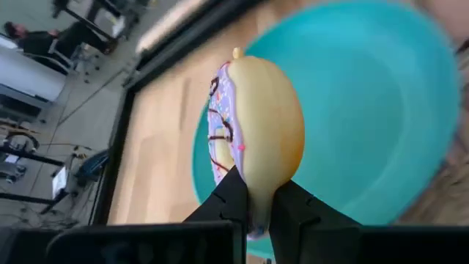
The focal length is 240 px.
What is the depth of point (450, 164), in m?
0.125
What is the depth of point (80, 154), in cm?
301.6
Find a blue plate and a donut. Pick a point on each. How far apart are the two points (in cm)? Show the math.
Blue plate: pixel (360, 51), depth ≈ 17.5 cm
Donut: pixel (254, 114), depth ≈ 7.7 cm
Gap across the image ≈ 10.2 cm
Depth gap = 17.5 - 7.7 = 9.8 cm
Total distance = √(gap across the image² + depth gap²) = √(10.2² + 9.8²) = 14.1 cm
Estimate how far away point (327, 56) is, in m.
0.197
